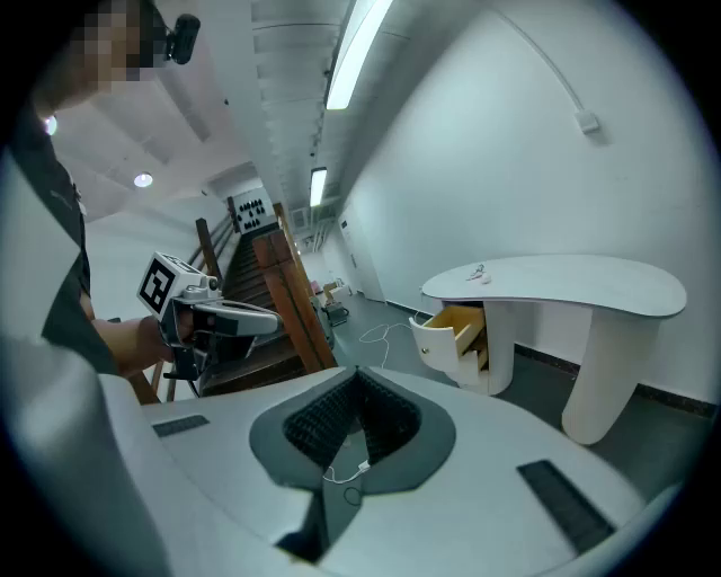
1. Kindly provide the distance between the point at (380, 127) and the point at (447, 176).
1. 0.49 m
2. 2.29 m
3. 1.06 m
3
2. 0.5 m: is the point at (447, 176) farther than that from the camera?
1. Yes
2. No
1
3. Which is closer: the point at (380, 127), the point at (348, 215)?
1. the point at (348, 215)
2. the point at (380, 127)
2
